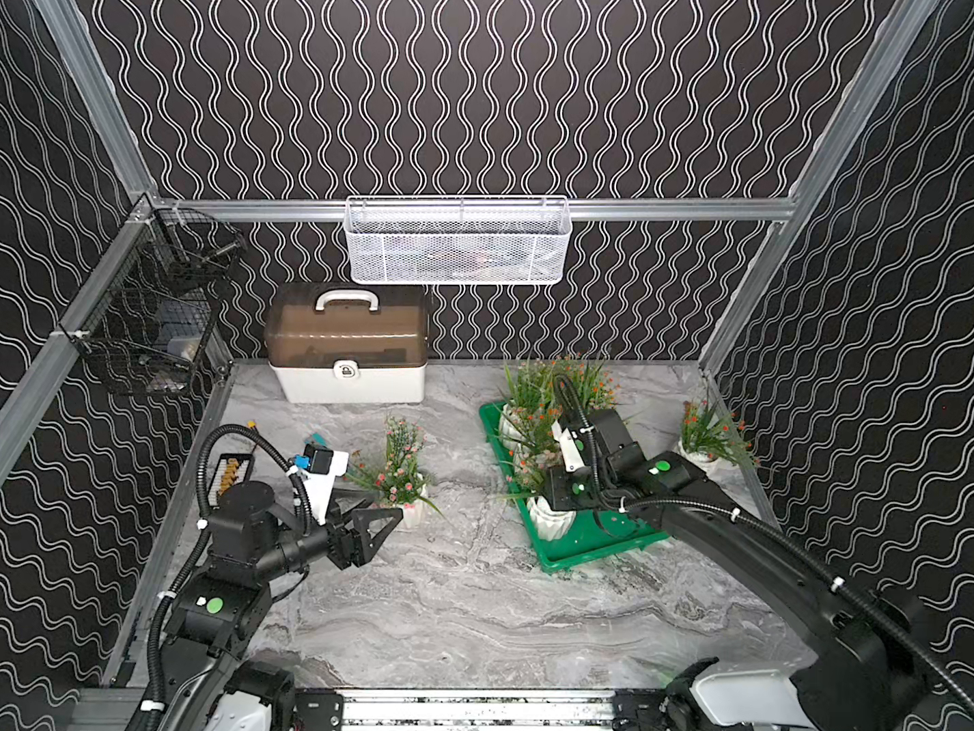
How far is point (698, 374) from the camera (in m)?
1.213
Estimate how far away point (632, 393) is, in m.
1.167
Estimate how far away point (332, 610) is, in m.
0.865
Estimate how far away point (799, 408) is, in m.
0.947
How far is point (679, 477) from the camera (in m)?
0.568
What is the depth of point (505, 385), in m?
1.022
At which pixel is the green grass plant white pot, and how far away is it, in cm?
(531, 395), 101.2 cm
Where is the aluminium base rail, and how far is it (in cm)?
(454, 714), 77.1 cm
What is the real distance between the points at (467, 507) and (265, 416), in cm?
49.3
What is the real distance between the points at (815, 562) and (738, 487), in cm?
60.2
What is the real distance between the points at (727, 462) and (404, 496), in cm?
59.0
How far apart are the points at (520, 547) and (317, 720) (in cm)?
43.1
